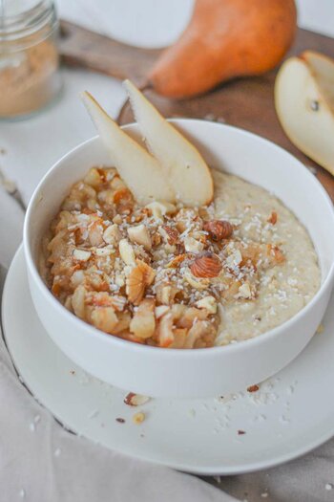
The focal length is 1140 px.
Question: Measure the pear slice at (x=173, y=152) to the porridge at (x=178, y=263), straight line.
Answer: 2.8 inches.

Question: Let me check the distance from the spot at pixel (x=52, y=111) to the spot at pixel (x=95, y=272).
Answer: 8.5 inches.

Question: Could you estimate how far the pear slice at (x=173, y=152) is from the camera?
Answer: 22.5 inches.

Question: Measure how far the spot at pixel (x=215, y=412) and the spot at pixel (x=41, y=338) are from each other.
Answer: 3.5 inches.

